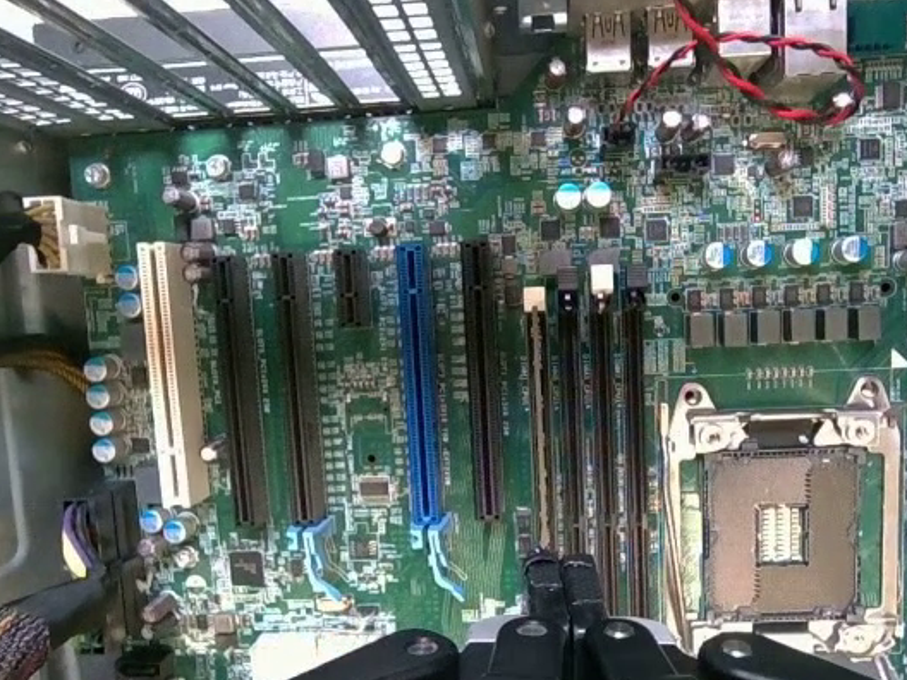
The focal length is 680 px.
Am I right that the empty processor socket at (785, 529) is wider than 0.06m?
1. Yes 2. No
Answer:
2
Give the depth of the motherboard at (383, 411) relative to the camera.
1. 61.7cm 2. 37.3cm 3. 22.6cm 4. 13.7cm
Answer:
3
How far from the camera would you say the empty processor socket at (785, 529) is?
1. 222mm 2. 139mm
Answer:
1
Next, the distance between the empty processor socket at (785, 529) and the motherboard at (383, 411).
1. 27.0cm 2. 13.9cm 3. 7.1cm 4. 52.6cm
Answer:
2
